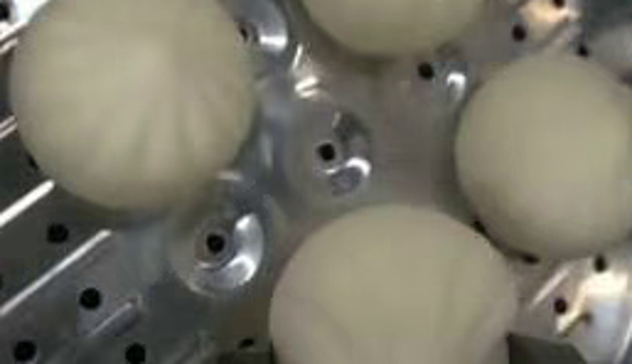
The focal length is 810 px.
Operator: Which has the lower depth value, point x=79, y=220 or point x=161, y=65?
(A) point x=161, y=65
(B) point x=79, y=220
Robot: (A) point x=161, y=65
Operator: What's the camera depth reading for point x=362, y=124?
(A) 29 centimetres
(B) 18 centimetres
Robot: (A) 29 centimetres
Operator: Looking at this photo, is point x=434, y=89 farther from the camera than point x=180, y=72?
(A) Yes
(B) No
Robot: (A) Yes
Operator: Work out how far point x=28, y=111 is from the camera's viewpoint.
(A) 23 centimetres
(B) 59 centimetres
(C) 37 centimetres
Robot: (A) 23 centimetres
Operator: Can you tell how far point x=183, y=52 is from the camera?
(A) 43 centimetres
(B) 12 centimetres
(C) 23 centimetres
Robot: (C) 23 centimetres
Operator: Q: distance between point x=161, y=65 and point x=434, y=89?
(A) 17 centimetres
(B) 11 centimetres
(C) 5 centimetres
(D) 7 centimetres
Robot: (B) 11 centimetres
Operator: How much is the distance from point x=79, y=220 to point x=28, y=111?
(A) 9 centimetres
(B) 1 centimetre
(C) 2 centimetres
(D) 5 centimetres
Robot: (D) 5 centimetres
